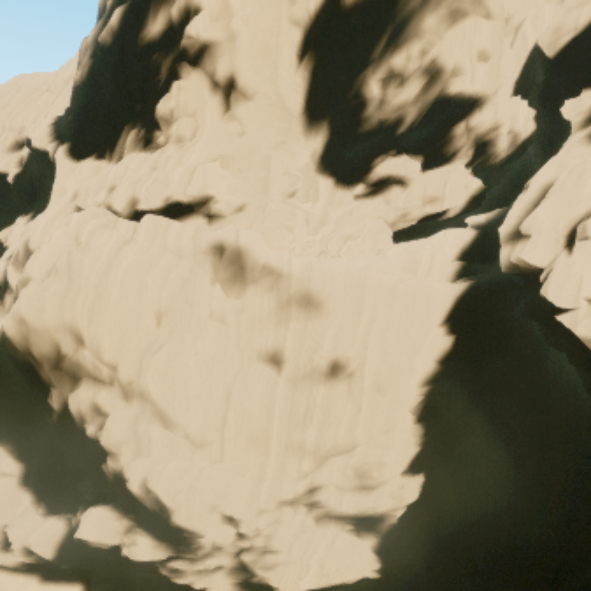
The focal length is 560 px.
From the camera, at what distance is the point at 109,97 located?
29.7 m

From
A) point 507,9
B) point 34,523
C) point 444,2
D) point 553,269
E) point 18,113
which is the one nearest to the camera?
point 553,269

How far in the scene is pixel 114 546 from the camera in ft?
74.6

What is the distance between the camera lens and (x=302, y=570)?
69.3ft

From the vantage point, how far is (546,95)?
39.7 m

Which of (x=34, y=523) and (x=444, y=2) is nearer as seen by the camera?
(x=34, y=523)

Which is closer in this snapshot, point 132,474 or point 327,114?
point 132,474

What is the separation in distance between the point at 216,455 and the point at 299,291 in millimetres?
7523

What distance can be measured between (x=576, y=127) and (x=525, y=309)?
15546 mm

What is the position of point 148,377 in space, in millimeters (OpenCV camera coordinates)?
(-5809, 3256, 21192)

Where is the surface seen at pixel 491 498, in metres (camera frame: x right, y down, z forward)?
(6.63, 7.07, 19.85)

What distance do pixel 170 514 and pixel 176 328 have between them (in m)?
7.33

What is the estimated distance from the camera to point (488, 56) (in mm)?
32611

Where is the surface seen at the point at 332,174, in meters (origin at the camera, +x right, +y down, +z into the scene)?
(1.94, -6.95, 34.04)

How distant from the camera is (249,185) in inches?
1053

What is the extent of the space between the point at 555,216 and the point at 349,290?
824cm

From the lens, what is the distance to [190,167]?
79.9 feet

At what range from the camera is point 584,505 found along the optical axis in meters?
18.4

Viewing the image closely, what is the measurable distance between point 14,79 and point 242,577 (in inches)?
1636

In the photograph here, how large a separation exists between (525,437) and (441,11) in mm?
20791

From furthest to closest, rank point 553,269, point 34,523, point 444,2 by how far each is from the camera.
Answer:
1. point 444,2
2. point 34,523
3. point 553,269

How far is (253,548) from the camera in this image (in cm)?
2251

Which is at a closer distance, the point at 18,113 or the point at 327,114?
the point at 327,114
